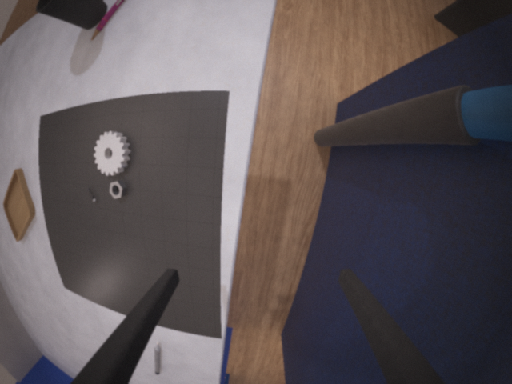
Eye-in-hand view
closest to claw, the gear or the pencil at column 106, row 18 ... The gear
end effector aim correction toward the marker at column 157, row 358 ... Left by 19.0 cm, down by 28.6 cm
gap fingertips the spot at column 158, row 110 ... 19.6 cm
lateral gap from the jaws to the nut ... Left by 17.5 cm
vertical aim offset for the nut, gripper frame ... Up by 3.4 cm
tool tip to the spot at column 425, row 204 ... 39.8 cm
camera depth of the marker at column 157, row 358 ... 26.5 cm
the nut ahead of fingertips along the tool axis ... 9.8 cm
